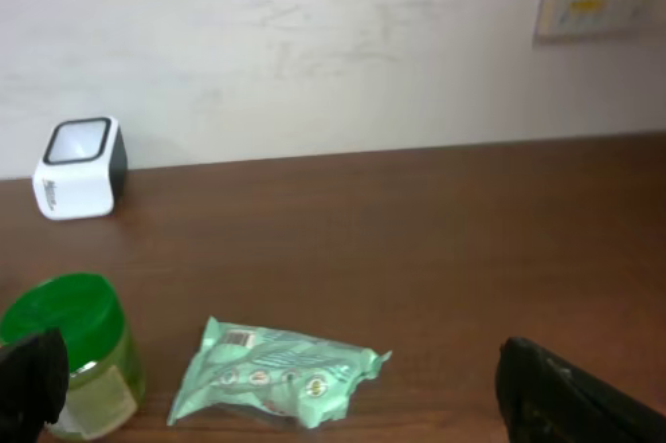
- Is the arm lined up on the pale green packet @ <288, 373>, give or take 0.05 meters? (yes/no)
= no
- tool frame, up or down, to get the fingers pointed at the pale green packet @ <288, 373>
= down
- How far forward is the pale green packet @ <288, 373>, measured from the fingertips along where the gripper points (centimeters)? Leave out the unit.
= 11.2
